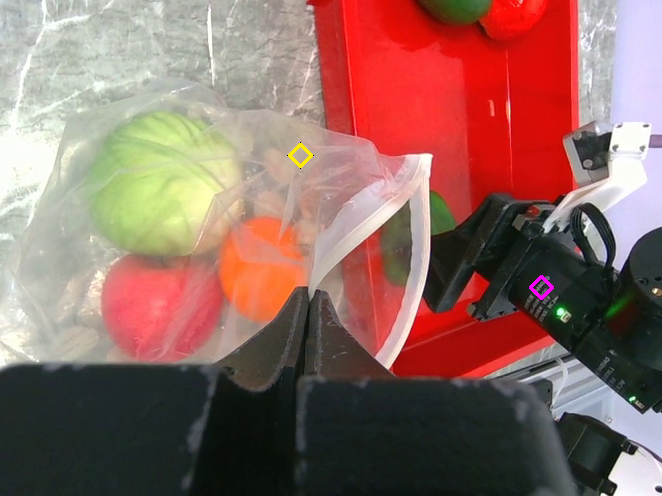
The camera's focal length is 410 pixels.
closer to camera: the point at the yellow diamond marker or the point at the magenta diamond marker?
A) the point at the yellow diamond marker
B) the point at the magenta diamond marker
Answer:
B
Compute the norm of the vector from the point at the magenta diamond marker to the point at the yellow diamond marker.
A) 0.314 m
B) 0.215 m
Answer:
B
